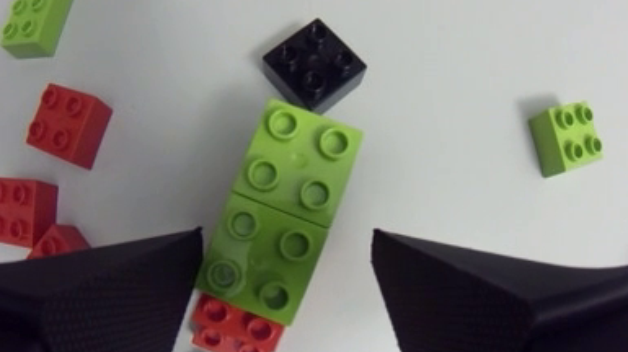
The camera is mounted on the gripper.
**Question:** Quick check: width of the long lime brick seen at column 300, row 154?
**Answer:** About 30 mm

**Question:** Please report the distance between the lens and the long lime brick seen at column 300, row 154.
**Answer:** About 109 mm

